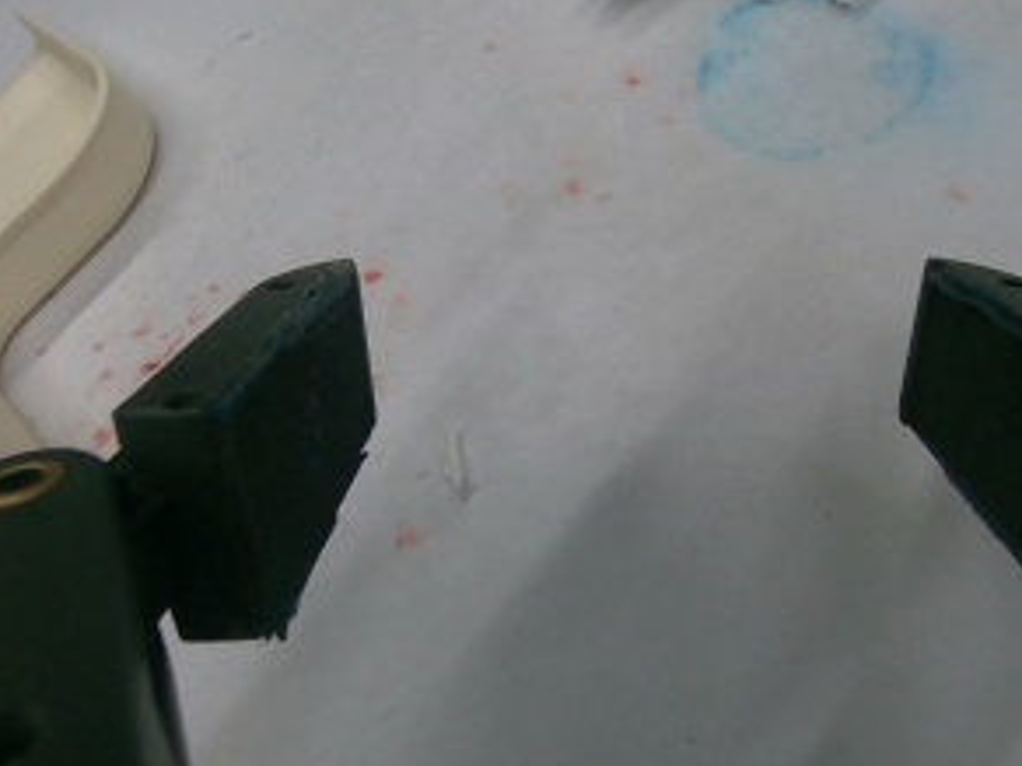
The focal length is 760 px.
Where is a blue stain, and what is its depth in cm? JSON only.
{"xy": [824, 78], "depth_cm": 14.9}
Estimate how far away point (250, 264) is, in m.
0.17
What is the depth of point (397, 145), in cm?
17.6
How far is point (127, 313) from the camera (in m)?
0.18
